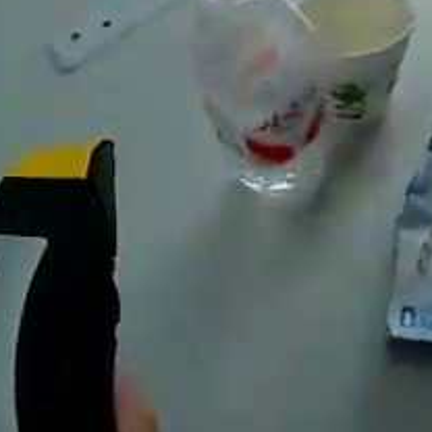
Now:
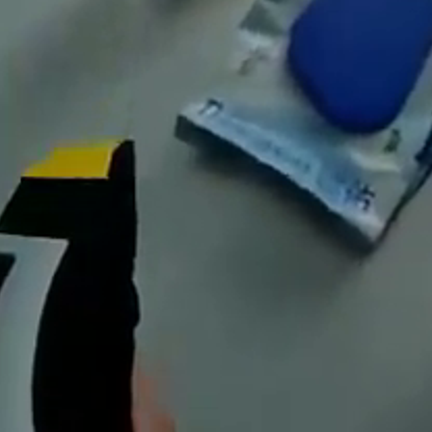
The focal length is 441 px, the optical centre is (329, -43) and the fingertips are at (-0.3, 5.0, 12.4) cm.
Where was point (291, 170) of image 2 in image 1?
out of view
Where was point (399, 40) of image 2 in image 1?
out of view
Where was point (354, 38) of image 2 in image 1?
out of view
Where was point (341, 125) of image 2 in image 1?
out of view
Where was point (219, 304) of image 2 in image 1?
out of view
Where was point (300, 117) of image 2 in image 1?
out of view
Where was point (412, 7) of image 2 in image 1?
out of view
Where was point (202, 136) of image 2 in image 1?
[409, 344]
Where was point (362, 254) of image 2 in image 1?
out of view
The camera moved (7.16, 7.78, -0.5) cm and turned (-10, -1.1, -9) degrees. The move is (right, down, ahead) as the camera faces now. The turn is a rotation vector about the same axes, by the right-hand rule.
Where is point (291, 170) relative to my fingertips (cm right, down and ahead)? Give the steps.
Same point in image 1: out of view, so can't triangulate
Depth ≈ 17.3 cm
Right of the camera ≈ -1.6 cm
Down from the camera ≈ 9.1 cm
From the fingertips = (right, down, depth) − fingertips = (-1.6, 9.1, 17.3) − (-0.3, 5.0, 12.4) = (-1.3, 4.1, 4.9) cm
Between the fingers? no
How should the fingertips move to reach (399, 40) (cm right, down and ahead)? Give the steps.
Same point in image 1: out of view, so can't triangulate
Depth ≈ 24.3 cm
Right of the camera = (x − centre x) × depth / focal length = (399 − 329) × 24.3 / 441 = 3.9 cm
Down from the camera = (y − centre y) × depth / focal length = (40 − (-43)) × 24.3 / 441 = 4.6 cm
From the fingertips = (right, down, depth) − fingertips = (3.9, 4.6, 24.3) − (-0.3, 5.0, 12.4) = (4.2, -0.4, 11.9) cm
Between the fingers? no
